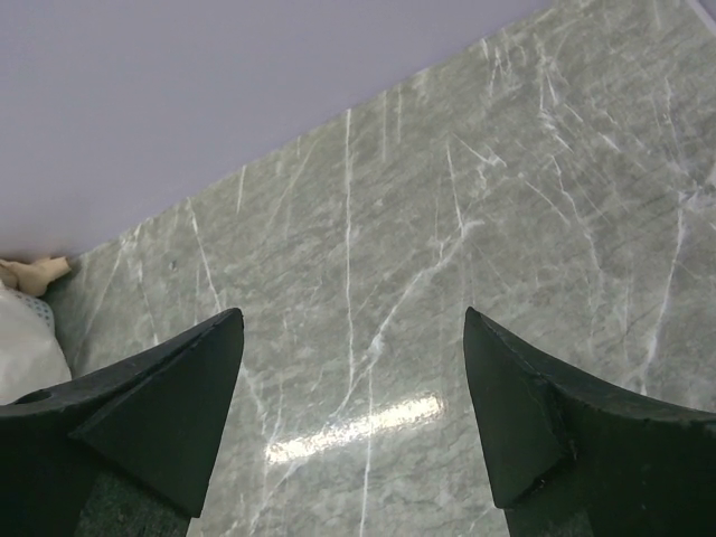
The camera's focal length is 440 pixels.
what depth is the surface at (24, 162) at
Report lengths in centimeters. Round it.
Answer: approx. 47 centimeters
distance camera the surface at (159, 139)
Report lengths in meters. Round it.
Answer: approx. 0.49 meters
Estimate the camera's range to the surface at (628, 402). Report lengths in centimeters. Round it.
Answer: approx. 7 centimeters
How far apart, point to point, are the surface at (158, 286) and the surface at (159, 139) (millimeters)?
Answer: approx. 183 millimeters
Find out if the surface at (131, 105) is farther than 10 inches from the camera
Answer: yes
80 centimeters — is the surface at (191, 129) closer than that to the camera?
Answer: yes
